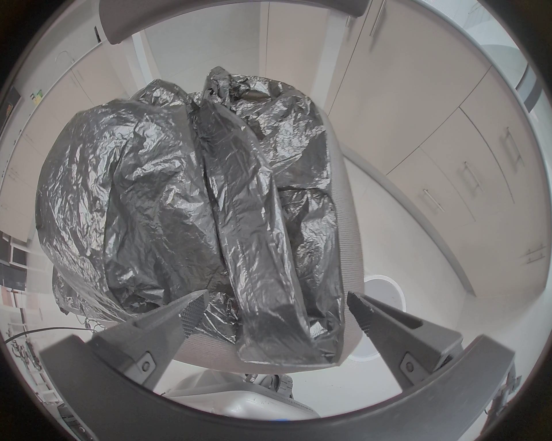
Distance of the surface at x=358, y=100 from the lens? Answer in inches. 16.9
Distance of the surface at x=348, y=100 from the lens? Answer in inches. 17.9
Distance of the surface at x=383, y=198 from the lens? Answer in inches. 27.3
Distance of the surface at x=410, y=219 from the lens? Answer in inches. 26.4
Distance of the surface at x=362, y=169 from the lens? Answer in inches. 29.0
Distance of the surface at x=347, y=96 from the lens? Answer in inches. 17.3
